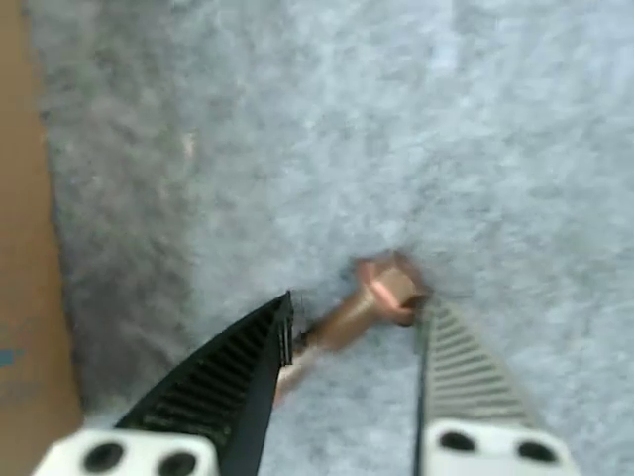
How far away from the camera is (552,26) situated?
92mm

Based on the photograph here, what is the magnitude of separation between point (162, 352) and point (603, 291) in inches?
4.81

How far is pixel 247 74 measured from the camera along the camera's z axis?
98 mm

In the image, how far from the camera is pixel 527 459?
0.233 feet

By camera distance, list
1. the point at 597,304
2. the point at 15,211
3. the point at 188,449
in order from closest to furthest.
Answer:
1. the point at 188,449
2. the point at 15,211
3. the point at 597,304

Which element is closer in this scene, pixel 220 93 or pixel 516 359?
pixel 220 93

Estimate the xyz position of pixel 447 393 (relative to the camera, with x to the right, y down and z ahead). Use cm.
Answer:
(2.5, 3.0, 8.7)

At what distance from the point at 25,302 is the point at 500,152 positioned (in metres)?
0.11

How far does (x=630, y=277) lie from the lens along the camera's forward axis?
11.5 cm

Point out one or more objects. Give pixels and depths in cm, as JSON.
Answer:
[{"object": "box wall", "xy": [20, 198], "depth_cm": 9.7}, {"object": "copper bolt", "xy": [381, 294], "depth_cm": 11.3}]

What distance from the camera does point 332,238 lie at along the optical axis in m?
0.11

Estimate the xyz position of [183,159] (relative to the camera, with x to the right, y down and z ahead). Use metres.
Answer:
(-0.032, -0.019, 0.107)

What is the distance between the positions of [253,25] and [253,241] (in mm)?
50

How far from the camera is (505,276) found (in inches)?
4.59

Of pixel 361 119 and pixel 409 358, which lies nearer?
pixel 361 119

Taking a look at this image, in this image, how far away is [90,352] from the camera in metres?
0.13

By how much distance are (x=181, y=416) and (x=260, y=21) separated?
0.08m

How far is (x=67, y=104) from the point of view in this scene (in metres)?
0.10
